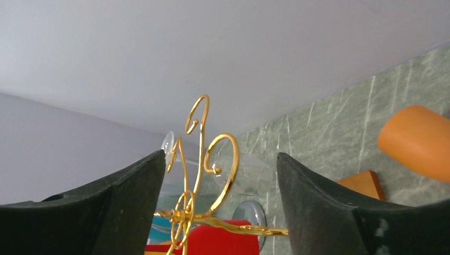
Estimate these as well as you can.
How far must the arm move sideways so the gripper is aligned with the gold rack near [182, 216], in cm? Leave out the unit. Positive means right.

-4.2

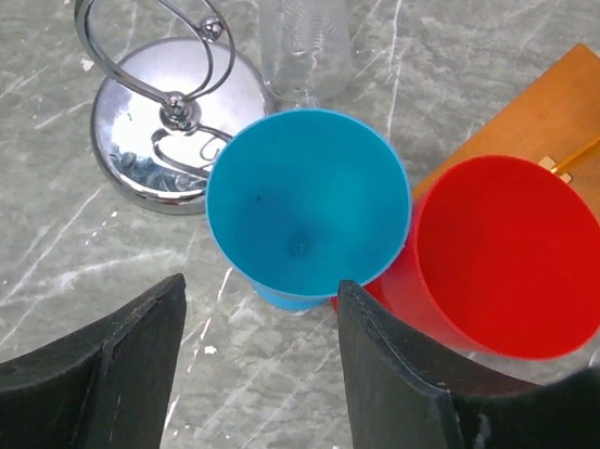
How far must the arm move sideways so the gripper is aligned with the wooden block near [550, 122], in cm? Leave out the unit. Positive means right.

+21.6

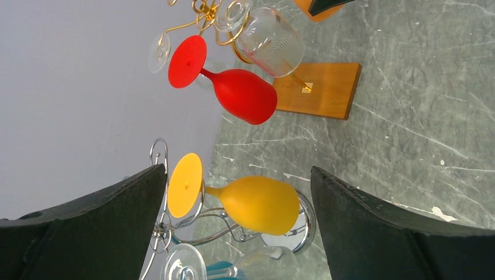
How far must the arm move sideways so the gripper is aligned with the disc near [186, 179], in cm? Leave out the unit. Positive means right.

-6.6

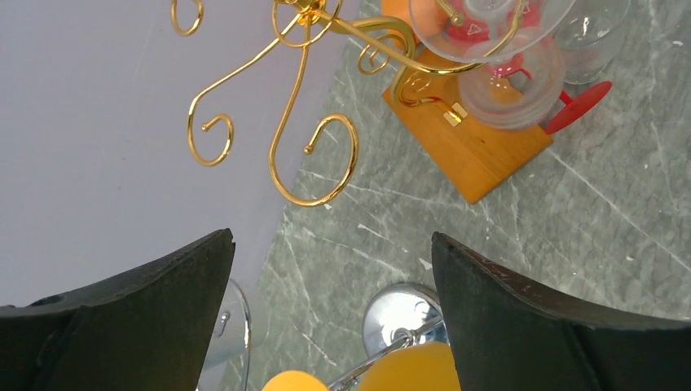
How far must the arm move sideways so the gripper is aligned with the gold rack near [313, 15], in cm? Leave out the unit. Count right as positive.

-1.5

